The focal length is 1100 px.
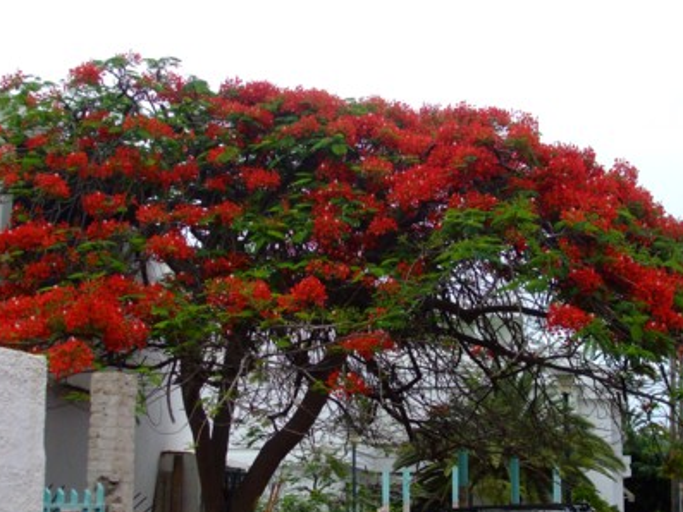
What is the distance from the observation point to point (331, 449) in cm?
2152

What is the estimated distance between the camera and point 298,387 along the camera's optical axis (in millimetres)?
11532

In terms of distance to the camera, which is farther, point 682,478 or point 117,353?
point 682,478

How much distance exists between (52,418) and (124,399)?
518 cm

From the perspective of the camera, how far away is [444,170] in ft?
37.7

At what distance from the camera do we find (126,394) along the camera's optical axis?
9373 millimetres

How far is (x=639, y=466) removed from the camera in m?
44.2

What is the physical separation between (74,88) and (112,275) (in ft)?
9.62

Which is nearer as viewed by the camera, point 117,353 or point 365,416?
point 117,353

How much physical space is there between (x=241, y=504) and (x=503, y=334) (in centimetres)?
401

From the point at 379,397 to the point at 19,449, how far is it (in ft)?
18.2

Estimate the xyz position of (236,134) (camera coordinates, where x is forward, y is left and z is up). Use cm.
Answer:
(1289, 122, 141)

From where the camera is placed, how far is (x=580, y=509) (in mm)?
10560

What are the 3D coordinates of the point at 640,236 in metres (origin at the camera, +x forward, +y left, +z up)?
(11.89, -3.24, 0.21)

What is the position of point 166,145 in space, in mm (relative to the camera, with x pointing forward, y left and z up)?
(12622, 1996, 1261)

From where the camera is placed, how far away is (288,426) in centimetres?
1249

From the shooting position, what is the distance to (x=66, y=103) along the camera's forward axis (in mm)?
13168

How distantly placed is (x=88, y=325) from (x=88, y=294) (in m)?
0.48

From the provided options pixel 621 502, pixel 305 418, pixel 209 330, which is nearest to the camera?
pixel 209 330

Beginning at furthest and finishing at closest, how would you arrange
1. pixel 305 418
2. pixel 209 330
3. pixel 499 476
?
pixel 499 476
pixel 305 418
pixel 209 330

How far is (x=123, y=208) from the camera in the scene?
1197 centimetres

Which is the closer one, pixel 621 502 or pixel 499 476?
pixel 499 476

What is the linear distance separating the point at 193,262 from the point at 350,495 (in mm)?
10048
